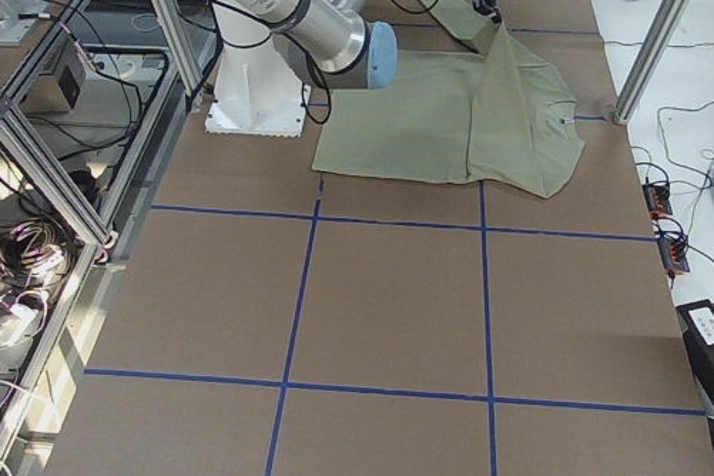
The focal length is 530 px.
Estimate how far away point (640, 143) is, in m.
1.549
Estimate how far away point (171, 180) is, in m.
1.314
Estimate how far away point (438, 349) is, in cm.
106.5
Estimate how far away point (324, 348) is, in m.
1.066
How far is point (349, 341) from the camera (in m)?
1.076
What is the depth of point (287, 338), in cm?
107.9
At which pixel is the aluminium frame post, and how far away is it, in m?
(681, 2), 1.132 m
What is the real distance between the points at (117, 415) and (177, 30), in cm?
89.3
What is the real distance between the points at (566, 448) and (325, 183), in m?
0.792
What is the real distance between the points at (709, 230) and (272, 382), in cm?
115.1
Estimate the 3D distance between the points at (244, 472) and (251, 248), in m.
0.476
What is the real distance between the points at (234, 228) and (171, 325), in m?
0.264
